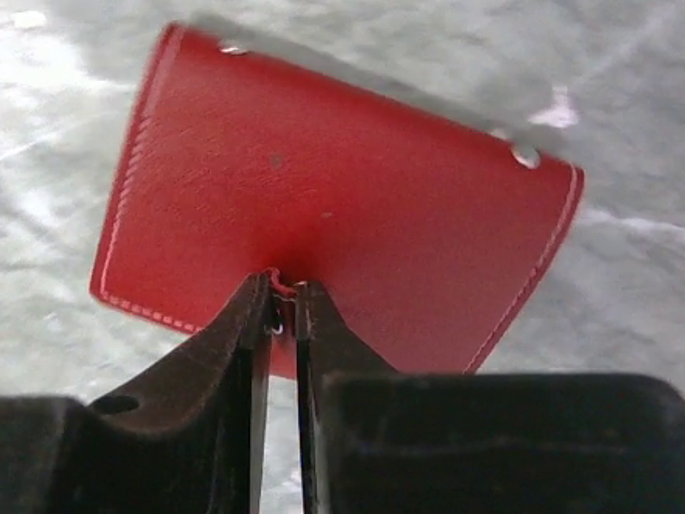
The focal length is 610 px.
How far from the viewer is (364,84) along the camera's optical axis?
149mm

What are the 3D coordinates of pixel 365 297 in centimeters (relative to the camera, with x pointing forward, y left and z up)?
(17.0, -0.6, -1.1)

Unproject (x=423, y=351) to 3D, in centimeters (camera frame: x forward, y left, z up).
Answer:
(17.9, -2.3, -2.7)

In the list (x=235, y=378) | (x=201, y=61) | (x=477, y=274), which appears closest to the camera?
(x=235, y=378)

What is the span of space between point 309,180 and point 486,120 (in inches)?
1.85

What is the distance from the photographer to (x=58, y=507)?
0.036m

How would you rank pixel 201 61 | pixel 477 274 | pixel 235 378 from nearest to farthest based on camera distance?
pixel 235 378
pixel 201 61
pixel 477 274

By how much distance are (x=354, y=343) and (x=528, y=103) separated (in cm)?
8.6

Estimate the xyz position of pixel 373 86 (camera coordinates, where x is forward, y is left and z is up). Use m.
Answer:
(0.149, -0.008, 0.042)

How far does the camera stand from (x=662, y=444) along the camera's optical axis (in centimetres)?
3.4

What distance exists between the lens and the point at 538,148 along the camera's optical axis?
0.157m

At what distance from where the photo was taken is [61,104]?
149 millimetres

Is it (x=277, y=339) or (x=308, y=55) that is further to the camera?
(x=277, y=339)

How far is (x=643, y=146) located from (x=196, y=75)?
0.114m

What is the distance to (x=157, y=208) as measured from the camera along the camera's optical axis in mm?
157

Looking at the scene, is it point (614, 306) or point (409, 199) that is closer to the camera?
point (409, 199)

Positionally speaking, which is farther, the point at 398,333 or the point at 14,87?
the point at 398,333

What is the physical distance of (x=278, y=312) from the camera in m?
0.161

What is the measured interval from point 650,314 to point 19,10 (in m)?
0.188

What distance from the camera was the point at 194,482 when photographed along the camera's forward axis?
0.197 feet

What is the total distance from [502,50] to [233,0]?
0.214 feet

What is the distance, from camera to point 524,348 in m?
0.187

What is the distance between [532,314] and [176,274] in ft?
0.335
